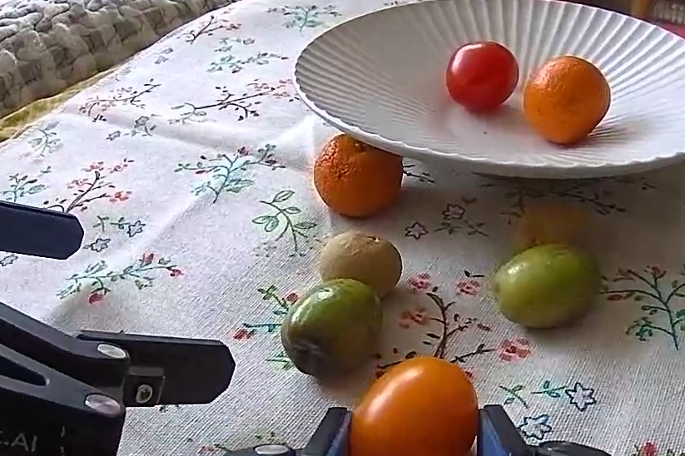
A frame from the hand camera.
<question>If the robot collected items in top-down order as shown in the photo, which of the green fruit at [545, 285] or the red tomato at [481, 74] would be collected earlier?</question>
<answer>the red tomato</answer>
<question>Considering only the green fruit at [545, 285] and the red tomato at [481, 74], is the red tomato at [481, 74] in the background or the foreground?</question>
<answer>the background</answer>
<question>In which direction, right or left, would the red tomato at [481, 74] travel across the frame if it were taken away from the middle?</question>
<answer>right</answer>
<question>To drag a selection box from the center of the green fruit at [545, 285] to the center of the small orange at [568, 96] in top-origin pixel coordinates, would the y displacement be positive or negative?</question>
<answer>negative</answer>
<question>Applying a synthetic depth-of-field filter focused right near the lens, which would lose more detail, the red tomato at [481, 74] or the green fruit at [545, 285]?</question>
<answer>the red tomato</answer>
